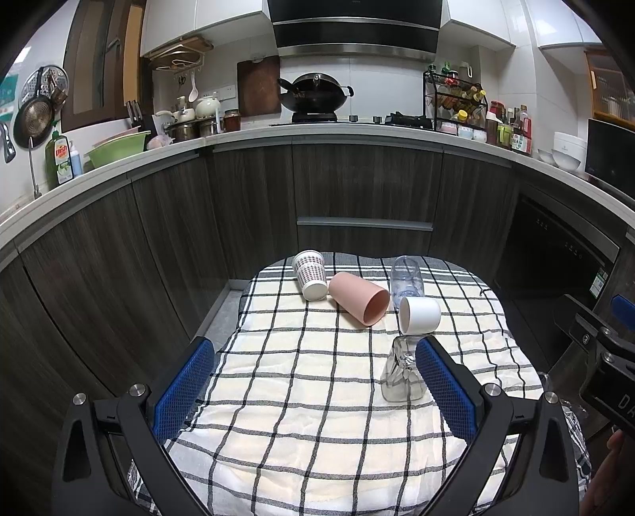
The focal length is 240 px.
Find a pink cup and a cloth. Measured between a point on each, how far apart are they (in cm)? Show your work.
Pink cup: at (364, 300), depth ~ 41.0 cm
Cloth: at (292, 427), depth ~ 27.9 cm
Offset in the image plane ~ 19.9 cm
Depth offset = 41.0 - 27.9 = 13.1 cm
Distance = sqrt(offset in the image plane**2 + depth offset**2) = sqrt(19.9**2 + 13.1**2) = 23.8 cm
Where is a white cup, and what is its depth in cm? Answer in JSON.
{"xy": [420, 314], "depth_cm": 38.2}
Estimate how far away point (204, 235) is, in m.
0.982
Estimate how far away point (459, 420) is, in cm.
6.0
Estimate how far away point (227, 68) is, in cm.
106.7
